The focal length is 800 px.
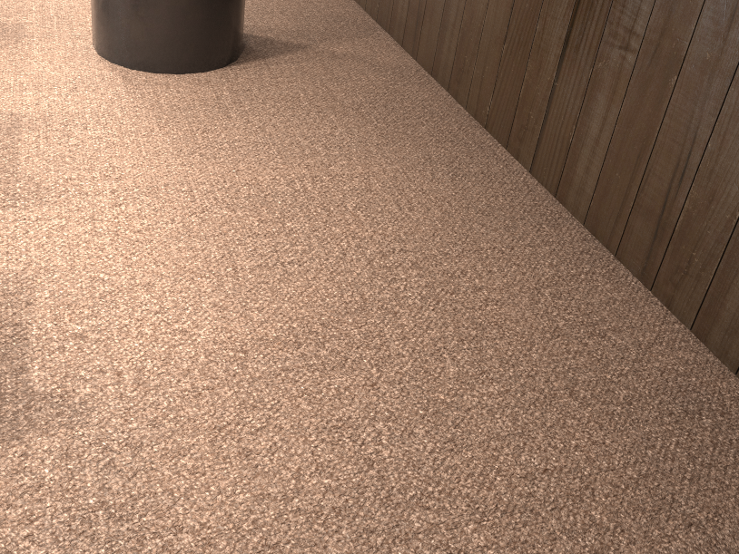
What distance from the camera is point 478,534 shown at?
2.03 m

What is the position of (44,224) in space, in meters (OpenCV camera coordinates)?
(-1.14, -0.18, 2.76)

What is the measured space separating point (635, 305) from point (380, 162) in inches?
47.7

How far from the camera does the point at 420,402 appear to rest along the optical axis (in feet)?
7.69

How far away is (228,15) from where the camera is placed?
3.90m

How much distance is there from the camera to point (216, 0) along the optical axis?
3.78m

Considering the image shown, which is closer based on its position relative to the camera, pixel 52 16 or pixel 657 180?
pixel 657 180

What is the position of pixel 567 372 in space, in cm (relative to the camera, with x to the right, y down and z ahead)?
(61, 29, 253)

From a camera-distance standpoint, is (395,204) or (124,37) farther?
(124,37)

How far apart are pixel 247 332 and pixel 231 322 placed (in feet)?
0.22

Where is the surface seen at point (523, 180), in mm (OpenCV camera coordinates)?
(675, -423, 3488)

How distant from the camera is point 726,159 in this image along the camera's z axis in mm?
2515

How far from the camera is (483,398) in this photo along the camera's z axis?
239 centimetres

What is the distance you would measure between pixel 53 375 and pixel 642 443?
1650 mm

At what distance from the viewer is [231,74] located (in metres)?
3.99

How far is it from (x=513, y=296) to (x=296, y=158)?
1146mm

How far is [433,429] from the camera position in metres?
2.27

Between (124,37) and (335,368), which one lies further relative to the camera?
(124,37)

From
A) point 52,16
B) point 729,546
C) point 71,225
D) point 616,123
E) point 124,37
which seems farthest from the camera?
point 52,16

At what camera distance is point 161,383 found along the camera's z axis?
226 cm

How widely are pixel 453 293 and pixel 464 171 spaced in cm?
89

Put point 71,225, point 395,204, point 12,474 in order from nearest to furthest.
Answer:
point 12,474
point 71,225
point 395,204

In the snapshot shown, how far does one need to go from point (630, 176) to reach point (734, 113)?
20.9 inches
